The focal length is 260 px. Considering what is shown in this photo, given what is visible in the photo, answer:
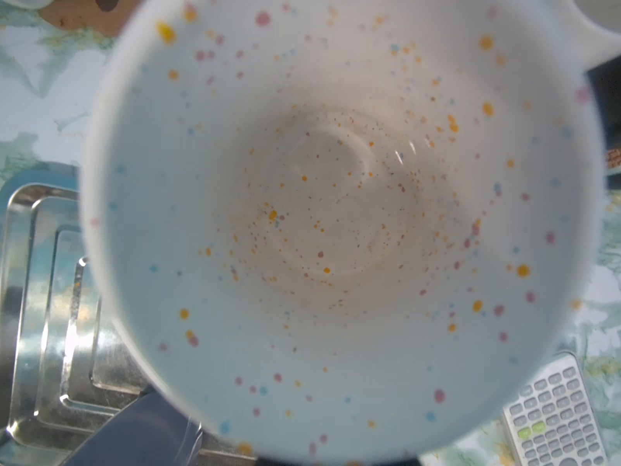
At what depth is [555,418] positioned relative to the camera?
23.1cm

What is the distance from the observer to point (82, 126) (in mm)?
238

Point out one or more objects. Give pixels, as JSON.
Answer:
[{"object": "speckled cream cup", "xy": [340, 221]}]

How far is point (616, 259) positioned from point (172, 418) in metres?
0.428

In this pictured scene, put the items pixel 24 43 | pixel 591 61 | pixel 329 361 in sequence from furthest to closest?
pixel 24 43
pixel 591 61
pixel 329 361

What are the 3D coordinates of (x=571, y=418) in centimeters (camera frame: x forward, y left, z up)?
(23.2, -24.4, -16.2)

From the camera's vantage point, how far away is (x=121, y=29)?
0.227 metres

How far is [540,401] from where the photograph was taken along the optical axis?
0.230 metres

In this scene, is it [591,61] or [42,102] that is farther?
[42,102]

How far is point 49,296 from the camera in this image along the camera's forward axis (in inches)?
9.66

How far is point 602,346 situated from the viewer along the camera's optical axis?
0.795 feet

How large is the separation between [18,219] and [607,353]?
0.560 metres

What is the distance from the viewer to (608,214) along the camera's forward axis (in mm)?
233

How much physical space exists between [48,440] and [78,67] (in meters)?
0.311

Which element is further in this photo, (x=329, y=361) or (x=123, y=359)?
(x=123, y=359)

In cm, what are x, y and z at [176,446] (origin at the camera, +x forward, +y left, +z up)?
(21.2, 10.4, -15.5)

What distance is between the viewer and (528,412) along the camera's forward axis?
0.759 feet

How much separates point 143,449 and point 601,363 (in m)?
0.409
